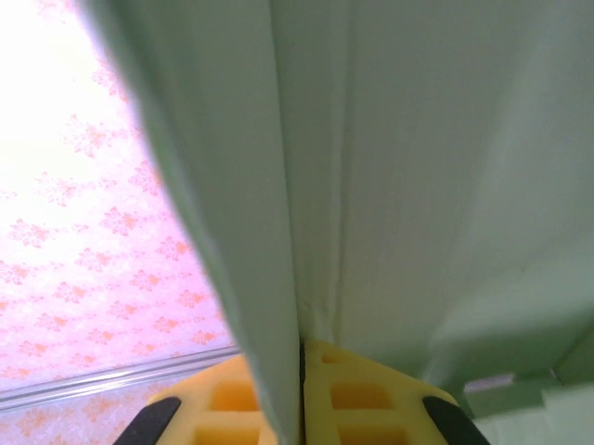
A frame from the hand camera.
> Estimate depth: the spot at 96,335.
[a] 45.4 cm [b] 29.2 cm [c] 70.6 cm
[c]
> Find the distance between the spot at 160,370 and the camera.
[a] 37.9 cm [b] 80.3 cm
[b]
> Find which of the spot at 33,251 and the spot at 28,38 lies farther from the camera.
[a] the spot at 33,251 [b] the spot at 28,38
[a]
> Camera-to-spot at 16,140 range?
[a] 183.9 cm [b] 381.6 cm [c] 42.7 cm [d] 88.7 cm
[c]
